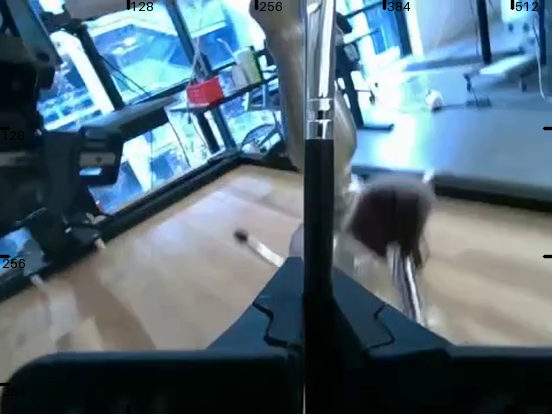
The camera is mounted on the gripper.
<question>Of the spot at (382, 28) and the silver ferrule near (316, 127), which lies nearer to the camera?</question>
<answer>the silver ferrule near (316, 127)</answer>
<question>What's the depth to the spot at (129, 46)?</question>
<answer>336.4 cm</answer>
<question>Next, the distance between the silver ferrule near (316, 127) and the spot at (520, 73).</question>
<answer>360.6 cm</answer>
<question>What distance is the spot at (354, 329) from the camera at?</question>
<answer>6.5 cm</answer>
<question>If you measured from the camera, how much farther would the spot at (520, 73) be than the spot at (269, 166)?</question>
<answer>223.4 cm</answer>
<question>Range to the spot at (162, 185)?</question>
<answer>77.1 cm</answer>
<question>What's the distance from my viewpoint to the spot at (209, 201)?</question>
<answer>65.6 cm</answer>
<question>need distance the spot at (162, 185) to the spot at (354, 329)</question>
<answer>75.1 cm</answer>
